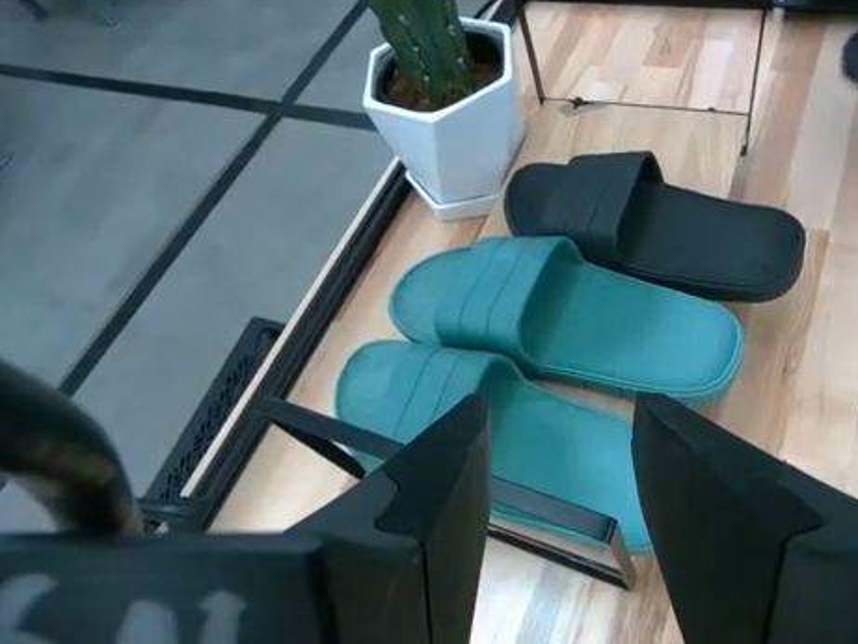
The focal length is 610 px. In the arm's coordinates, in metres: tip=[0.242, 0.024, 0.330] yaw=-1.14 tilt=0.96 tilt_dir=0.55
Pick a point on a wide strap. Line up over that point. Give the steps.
Wide strap: at (590, 200)
Going straight down, the gripper lands at: (622, 637)
Offset right in the image ~ 0.010 m, ignoring height (the point only appears left of the landing spot because of the viewpoint)
Offset up in the image ~ 0.281 m
Image right, in the arm's axes = (cos(yaw), sin(yaw)) = (cos(-1.14), sin(-1.14)) = (0.418, -0.909)
Image up, in the arm's axes = (-sin(yaw), cos(yaw)) = (0.909, 0.418)
Move = offset right * image right + offset up * image up = 0.010 * (0.418, -0.909) + 0.281 * (0.909, 0.418) = (0.260, 0.108) m
New position = tip + move = (0.242, 0.024) + (0.260, 0.108) = (0.502, 0.132) m
Length of the move = sqrt(0.260**2 + 0.108**2) = 0.282 m
Lined up to begin with (within 0.02 m)? 0.282 >= 0.02, so no
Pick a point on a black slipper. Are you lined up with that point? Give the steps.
Black slipper: at (715, 246)
Going straight down, the gripper lands at: (622, 637)
Offset right in the image ~ 0.096 m
Offset up in the image ~ 0.243 m
Image right, in the arm's axes = (cos(yaw), sin(yaw)) = (cos(-1.14), sin(-1.14)) = (0.418, -0.909)
Image up, in the arm's axes = (-sin(yaw), cos(yaw)) = (0.909, 0.418)
Move = offset right * image right + offset up * image up = 0.096 * (0.418, -0.909) + 0.243 * (0.909, 0.418) = (0.261, 0.014) m
New position = tip + move = (0.242, 0.024) + (0.261, 0.014) = (0.503, 0.038) m
Length of the move = sqrt(0.261**2 + 0.014**2) = 0.261 m
Lined up (within 0.02 m)? 0.261 >= 0.02, so no
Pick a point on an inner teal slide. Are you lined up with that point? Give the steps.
Inner teal slide: at (509, 296)
Going straight down, the gripper lands at: (622, 637)
Offset right in the image ~ -0.056 m
Offset up in the image ~ 0.212 m
Image right, in the arm's axes = (cos(yaw), sin(yaw)) = (cos(-1.14), sin(-1.14)) = (0.418, -0.909)
Image up, in the arm's axes = (-sin(yaw), cos(yaw)) = (0.909, 0.418)
Move = offset right * image right + offset up * image up = -0.056 * (0.418, -0.909) + 0.212 * (0.909, 0.418) = (0.169, 0.140) m
New position = tip + move = (0.242, 0.024) + (0.169, 0.140) = (0.411, 0.164) m
Length of the move = sqrt(0.169**2 + 0.140**2) = 0.219 m
Lined up (within 0.02 m)? 0.219 >= 0.02, so no
